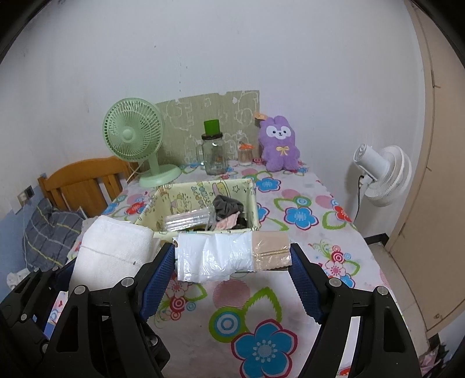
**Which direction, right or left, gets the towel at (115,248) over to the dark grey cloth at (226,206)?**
Right

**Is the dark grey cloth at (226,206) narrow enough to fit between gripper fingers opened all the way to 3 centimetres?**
No

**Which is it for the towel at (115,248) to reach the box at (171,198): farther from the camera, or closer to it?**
Farther

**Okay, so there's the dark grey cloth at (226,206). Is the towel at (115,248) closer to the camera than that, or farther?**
Closer

